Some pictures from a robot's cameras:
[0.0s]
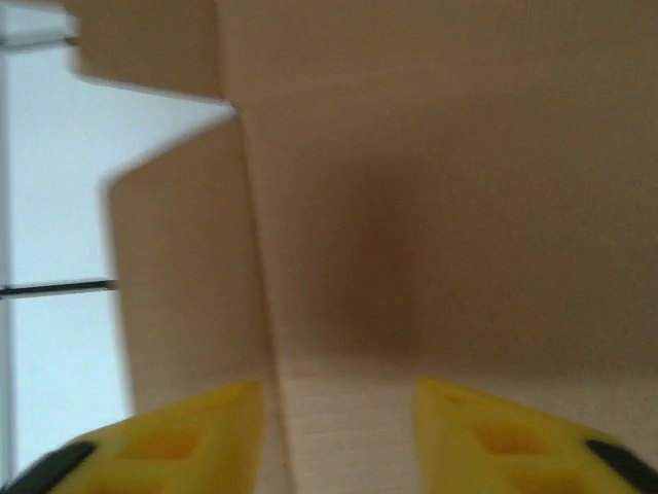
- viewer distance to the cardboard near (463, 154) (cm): 14
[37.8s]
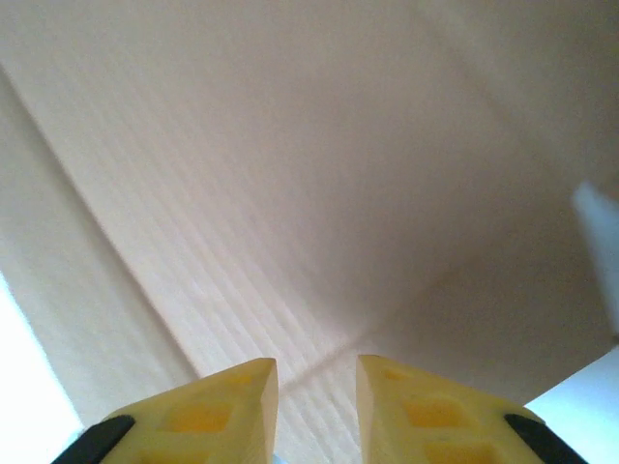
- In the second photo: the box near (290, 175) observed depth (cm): 16
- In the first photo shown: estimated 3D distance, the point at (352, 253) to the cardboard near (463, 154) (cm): 5
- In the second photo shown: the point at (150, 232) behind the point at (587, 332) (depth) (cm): 3
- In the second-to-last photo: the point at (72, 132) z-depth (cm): 16
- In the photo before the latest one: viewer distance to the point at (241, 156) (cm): 15
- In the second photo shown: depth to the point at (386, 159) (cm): 15
